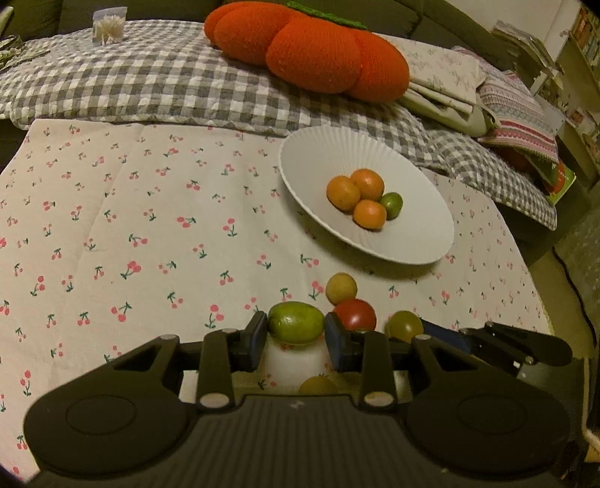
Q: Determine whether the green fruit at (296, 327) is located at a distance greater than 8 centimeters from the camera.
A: Yes.
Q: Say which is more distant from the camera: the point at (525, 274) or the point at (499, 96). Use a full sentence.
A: Between the point at (525, 274) and the point at (499, 96), the more distant from the lens is the point at (499, 96).
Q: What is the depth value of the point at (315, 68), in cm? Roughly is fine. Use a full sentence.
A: From where the picture was taken, the point at (315, 68) is about 30 centimeters away.
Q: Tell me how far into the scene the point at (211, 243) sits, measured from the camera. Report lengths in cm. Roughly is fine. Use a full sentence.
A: From the look of it, the point at (211, 243) is 23 centimeters from the camera.
